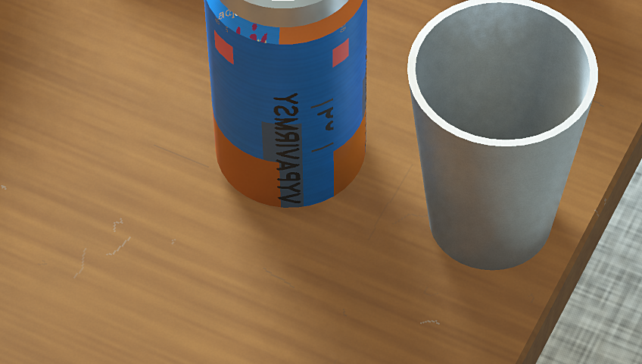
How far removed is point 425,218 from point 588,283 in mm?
751

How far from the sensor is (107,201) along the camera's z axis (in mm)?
1004

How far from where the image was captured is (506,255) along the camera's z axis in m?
0.972

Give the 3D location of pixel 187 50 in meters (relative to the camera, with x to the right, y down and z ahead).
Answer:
(-0.058, -0.057, 1.050)

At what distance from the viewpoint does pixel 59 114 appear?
1.031 m

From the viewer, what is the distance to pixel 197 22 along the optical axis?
3.476ft

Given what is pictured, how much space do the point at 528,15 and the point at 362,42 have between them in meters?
0.065

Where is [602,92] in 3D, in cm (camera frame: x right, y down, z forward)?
(12.0, -3.8, 103.5)

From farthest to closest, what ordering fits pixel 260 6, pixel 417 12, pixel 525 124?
pixel 417 12
pixel 525 124
pixel 260 6

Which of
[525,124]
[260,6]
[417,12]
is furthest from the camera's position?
[417,12]

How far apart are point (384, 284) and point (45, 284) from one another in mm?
137

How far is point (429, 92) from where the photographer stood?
37.36 inches

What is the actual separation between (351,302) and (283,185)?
0.180 ft

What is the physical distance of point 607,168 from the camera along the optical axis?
101.2 cm

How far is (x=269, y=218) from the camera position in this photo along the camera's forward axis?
0.999 metres

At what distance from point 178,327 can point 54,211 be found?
0.078 m

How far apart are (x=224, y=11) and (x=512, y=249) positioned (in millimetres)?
156

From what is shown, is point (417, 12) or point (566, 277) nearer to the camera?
point (566, 277)

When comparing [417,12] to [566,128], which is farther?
[417,12]

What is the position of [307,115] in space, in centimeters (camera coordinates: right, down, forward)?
(-0.5, -2.6, 94.5)

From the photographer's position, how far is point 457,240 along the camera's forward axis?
3.181 feet

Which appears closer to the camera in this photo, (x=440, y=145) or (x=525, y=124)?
(x=440, y=145)

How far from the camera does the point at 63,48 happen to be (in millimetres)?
1052
